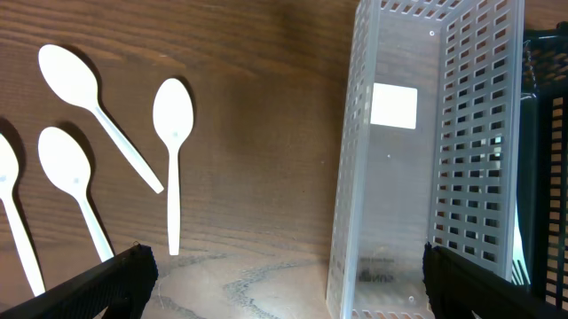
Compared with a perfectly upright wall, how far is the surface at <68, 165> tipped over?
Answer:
Approximately 87°.
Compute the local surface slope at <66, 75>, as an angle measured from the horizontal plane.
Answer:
Approximately 5°.
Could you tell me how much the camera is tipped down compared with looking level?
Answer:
Approximately 83°.
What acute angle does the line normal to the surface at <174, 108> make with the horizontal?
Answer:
Approximately 87°.
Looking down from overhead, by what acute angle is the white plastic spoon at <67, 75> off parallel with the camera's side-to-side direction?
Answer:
Approximately 46°.
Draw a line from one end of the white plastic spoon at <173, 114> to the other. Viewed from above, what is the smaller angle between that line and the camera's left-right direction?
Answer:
Approximately 89°.
